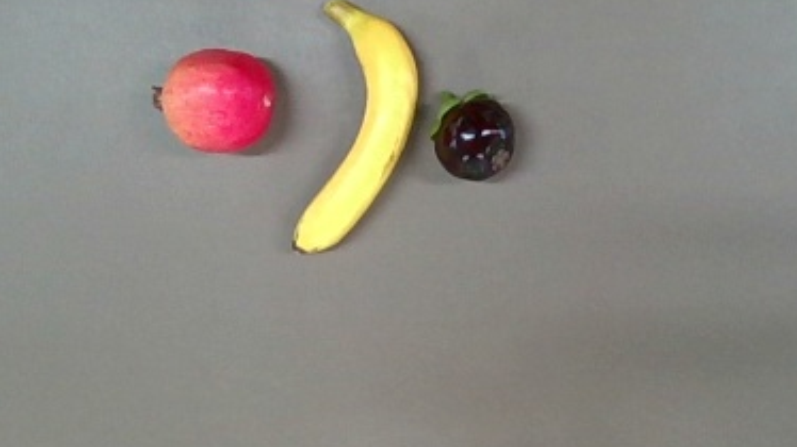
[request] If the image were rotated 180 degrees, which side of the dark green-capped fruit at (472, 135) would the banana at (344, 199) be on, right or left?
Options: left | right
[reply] right
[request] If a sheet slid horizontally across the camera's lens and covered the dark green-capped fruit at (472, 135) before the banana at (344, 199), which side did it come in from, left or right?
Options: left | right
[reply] right
